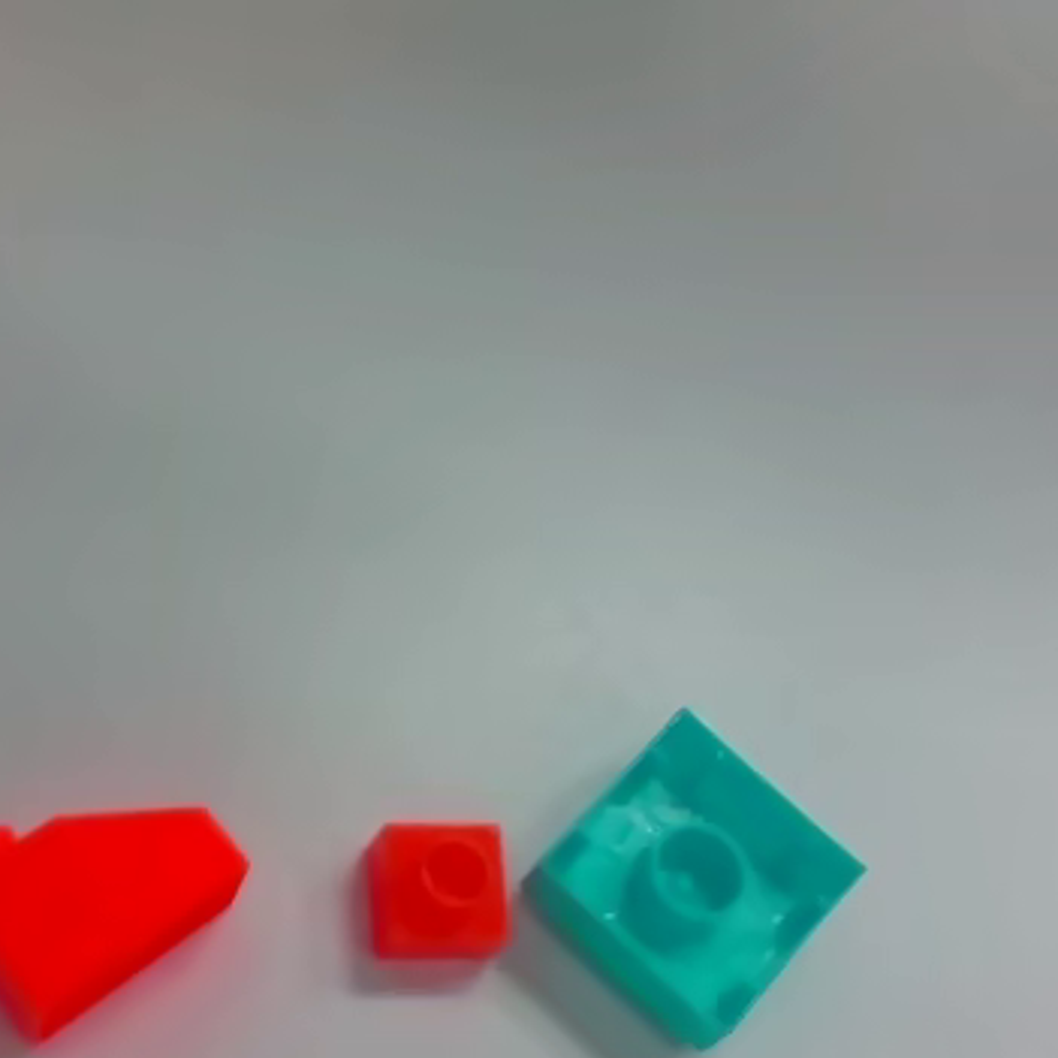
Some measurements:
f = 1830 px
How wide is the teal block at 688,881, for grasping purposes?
about 0.031 metres
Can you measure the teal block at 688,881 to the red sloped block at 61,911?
about 0.083 metres
